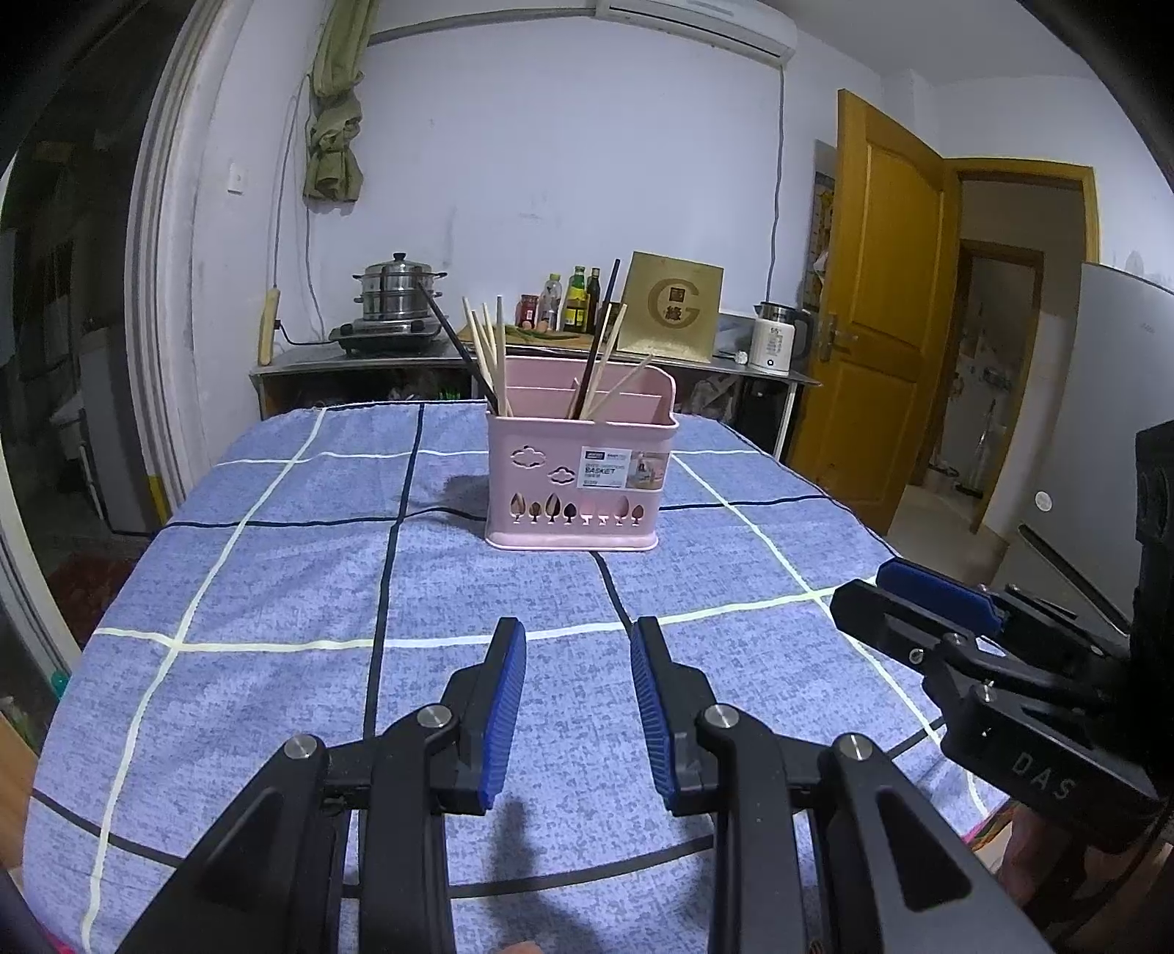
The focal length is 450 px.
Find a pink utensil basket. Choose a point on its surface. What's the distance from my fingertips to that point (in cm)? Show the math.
Where the fingertips would meet: at (581, 631), depth ≈ 13.1 cm
Pink utensil basket: at (580, 489), depth ≈ 35.1 cm
Forward = object depth - fingertip depth = 35.1 - 13.1 = 22.0 cm
Right of the fingertips ≈ -0.1 cm
Down from the fingertips ≈ -5.4 cm
Distance = √(forward² + right² + down²) = √(22.0² + (-0.1)² + (-5.4)²) = 22.7 cm
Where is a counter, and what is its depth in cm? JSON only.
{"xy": [279, 602], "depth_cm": 26.2}
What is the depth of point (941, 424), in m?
2.595
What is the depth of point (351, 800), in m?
0.061
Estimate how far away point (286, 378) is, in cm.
118.5
